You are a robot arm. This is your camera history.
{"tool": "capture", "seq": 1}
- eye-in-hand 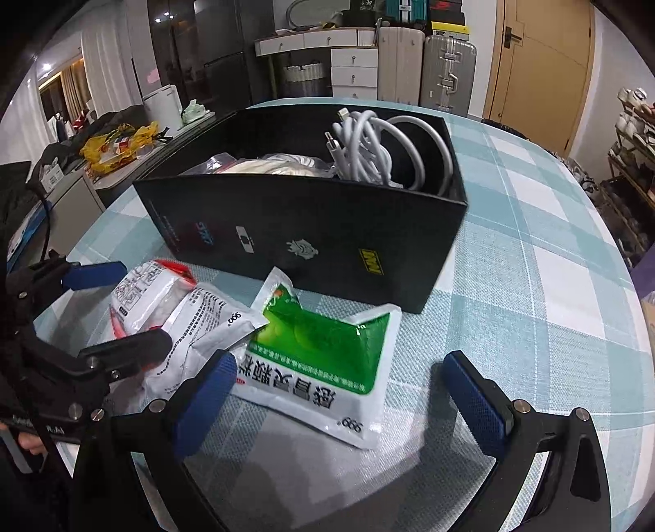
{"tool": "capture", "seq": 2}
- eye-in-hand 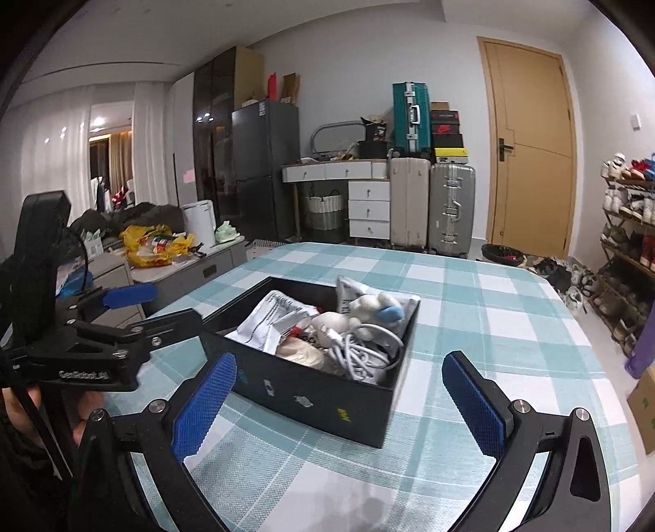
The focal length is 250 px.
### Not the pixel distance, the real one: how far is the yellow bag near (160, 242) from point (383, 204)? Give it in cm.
Roughly 157.9 cm.

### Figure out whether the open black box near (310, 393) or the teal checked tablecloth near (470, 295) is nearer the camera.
The open black box, it seems.

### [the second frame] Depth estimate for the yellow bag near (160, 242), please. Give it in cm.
The yellow bag near (160, 242) sits about 88.3 cm away.

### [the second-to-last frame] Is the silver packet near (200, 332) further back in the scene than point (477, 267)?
no

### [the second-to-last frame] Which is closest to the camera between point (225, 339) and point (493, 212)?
The nearer one is point (225, 339).

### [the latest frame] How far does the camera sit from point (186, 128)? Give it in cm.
It's roughly 229.6 cm from the lens.

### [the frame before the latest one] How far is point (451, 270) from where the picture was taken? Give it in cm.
15.3 cm, roughly.

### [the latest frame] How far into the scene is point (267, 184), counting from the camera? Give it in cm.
Roughly 217.6 cm.

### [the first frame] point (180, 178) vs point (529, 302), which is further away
Farther: point (529, 302)

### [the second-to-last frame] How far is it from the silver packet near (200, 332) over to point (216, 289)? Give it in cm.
Just about 3.5 cm.

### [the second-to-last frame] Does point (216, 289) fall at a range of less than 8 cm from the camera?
no

